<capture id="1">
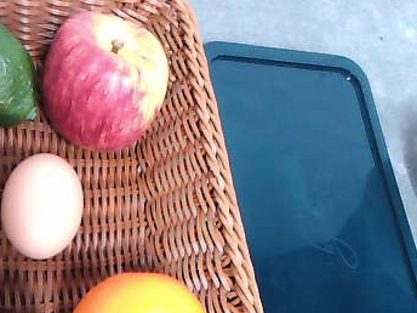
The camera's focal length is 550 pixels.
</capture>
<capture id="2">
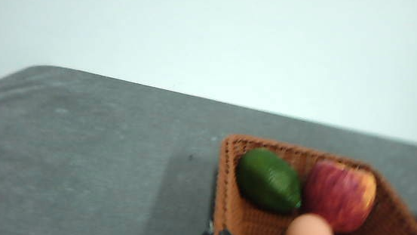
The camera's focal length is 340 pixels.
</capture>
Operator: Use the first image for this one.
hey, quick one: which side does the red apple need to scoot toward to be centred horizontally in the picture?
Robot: Right.
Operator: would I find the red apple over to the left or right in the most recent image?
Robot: Right.
